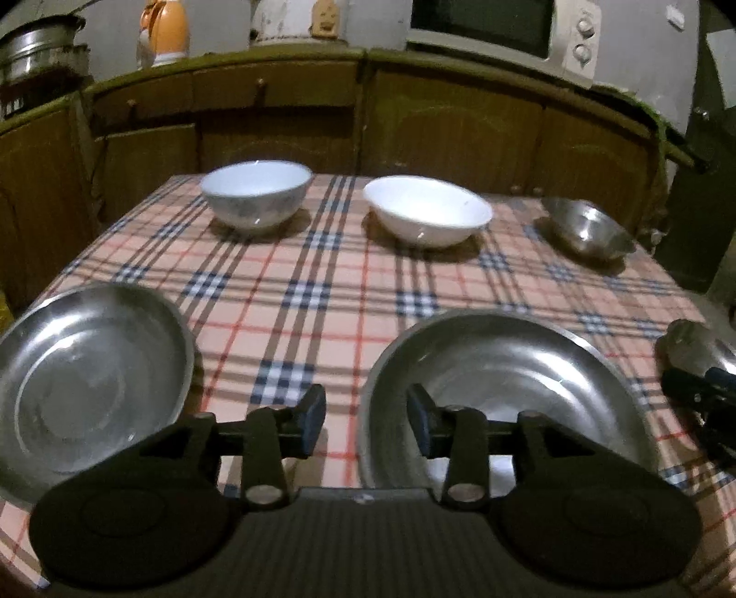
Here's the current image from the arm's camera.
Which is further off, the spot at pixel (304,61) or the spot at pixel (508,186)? the spot at pixel (508,186)
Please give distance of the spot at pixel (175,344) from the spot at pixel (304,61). 621 mm
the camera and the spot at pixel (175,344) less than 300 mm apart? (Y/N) Y
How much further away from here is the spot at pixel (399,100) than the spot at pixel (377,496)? 545 mm
